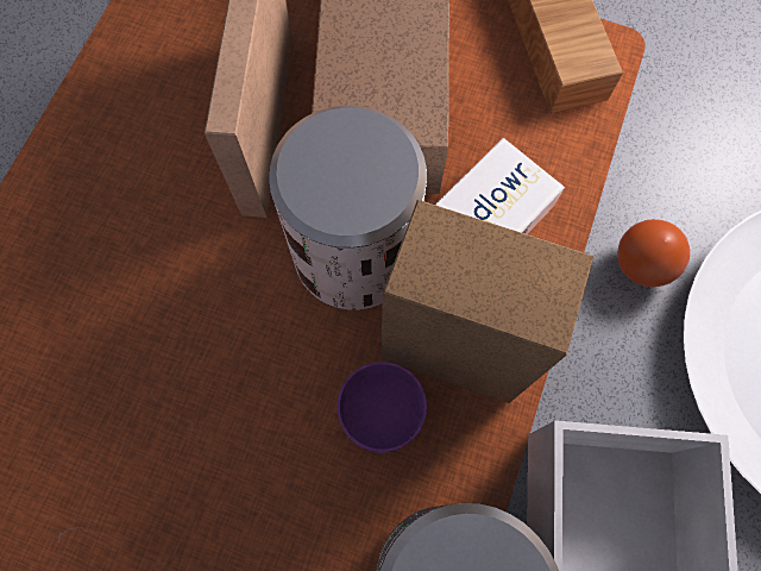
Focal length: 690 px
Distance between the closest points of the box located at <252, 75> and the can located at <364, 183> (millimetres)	23 mm
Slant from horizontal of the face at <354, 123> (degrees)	0 degrees
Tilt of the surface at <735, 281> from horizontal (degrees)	24 degrees
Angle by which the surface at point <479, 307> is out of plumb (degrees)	90 degrees
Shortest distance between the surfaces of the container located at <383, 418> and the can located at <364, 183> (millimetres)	37 mm
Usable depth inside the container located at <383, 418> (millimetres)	21 mm
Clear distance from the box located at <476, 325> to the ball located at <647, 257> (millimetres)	63 mm
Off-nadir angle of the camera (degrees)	18 degrees
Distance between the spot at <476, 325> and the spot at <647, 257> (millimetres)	159 mm
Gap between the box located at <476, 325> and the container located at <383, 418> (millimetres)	5 mm
